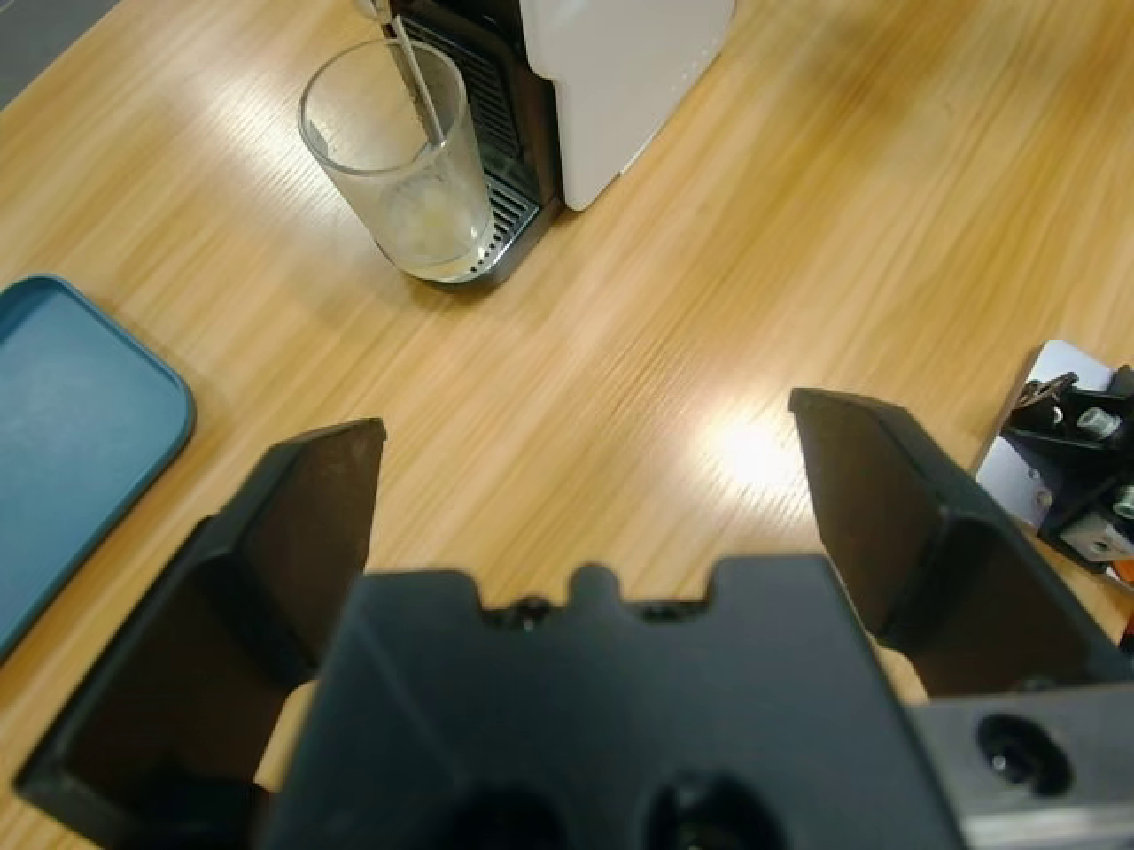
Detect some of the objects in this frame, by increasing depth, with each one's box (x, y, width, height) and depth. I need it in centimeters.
- clear glass cup: [299, 39, 194, 244], 24.2 cm
- black coffee machine: [356, 0, 378, 285], 24.6 cm
- blue tray: [0, 276, 195, 383], 30.7 cm

